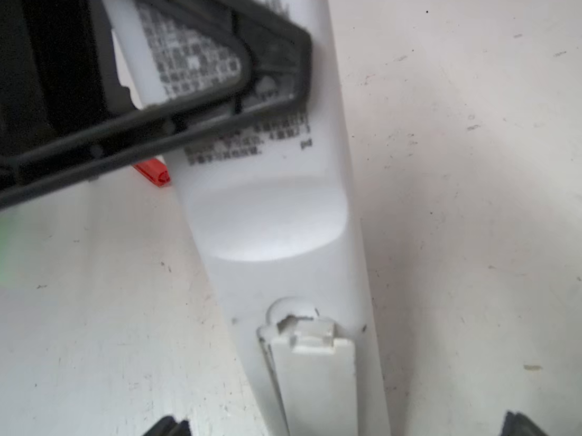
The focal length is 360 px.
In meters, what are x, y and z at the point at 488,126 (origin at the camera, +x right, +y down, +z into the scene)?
(0.143, -0.062, 0.240)

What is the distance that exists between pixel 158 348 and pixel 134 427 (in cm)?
3.5

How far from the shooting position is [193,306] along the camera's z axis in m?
0.208

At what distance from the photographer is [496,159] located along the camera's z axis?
22.2cm

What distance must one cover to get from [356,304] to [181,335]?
0.418 feet

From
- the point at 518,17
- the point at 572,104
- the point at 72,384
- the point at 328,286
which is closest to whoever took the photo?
the point at 328,286

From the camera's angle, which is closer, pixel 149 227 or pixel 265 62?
pixel 265 62

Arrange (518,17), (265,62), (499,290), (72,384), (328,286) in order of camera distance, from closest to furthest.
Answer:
(265,62)
(328,286)
(499,290)
(72,384)
(518,17)

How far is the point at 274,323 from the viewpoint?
0.108 meters

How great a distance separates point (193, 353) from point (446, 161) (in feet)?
0.621

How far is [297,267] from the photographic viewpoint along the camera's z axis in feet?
0.328

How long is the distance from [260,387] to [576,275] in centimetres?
17.1

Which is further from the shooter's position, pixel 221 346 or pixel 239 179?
pixel 221 346

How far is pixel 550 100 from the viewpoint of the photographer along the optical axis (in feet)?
0.795

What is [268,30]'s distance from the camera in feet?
0.249

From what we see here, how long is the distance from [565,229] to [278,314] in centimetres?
18.1

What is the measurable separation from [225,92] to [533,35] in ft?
1.092

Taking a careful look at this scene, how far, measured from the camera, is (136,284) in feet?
0.737

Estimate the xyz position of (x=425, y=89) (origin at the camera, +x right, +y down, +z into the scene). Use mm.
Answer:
(109, -96, 275)

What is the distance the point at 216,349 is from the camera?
19.1 centimetres

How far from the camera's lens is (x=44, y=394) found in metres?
0.198

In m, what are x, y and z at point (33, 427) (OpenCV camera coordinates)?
(-0.121, 0.095, 0.189)

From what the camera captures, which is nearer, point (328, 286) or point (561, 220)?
point (328, 286)
